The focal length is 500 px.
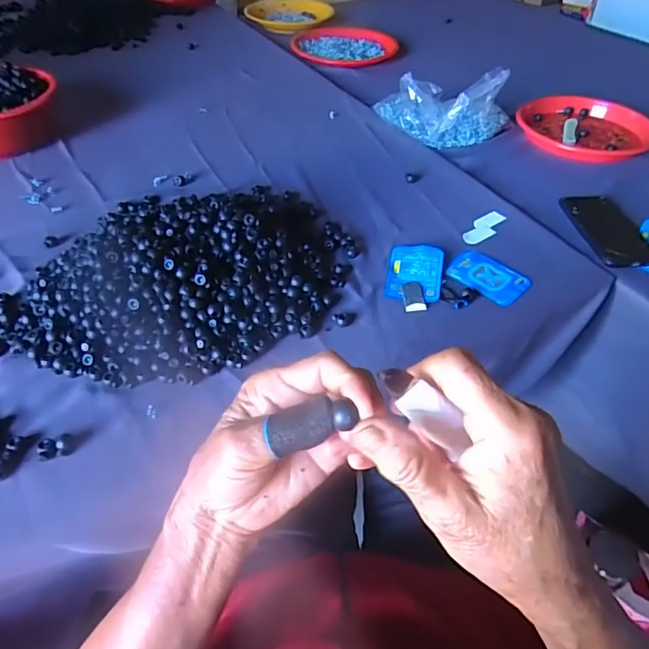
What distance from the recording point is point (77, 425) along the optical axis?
1.561 ft

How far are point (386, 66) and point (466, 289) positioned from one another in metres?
0.81

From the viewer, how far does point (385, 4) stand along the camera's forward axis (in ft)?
4.75

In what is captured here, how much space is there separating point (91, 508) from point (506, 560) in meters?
0.36

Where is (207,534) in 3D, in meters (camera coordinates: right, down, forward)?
(-0.064, 0.116, 0.276)

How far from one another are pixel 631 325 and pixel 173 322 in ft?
1.82

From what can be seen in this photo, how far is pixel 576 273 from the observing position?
2.063ft

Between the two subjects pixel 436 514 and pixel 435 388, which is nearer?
pixel 436 514

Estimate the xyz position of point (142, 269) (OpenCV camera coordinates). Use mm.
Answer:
(-193, -58, 530)

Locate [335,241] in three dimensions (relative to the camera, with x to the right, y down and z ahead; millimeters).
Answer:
(15, -109, 658)

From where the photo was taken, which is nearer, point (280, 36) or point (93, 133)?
point (93, 133)

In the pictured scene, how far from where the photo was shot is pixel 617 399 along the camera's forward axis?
2.284 ft

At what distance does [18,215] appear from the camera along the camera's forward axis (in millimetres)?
717

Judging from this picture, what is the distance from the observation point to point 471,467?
0.21 m

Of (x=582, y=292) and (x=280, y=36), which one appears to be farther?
(x=280, y=36)

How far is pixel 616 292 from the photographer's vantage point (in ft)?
2.07

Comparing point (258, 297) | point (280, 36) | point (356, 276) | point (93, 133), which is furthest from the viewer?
point (280, 36)

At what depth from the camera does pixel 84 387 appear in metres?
0.50

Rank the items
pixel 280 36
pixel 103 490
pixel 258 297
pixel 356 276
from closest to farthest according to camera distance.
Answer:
pixel 103 490
pixel 258 297
pixel 356 276
pixel 280 36

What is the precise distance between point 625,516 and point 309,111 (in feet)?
3.15

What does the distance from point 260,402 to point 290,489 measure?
0.05 metres

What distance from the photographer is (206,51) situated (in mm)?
1216
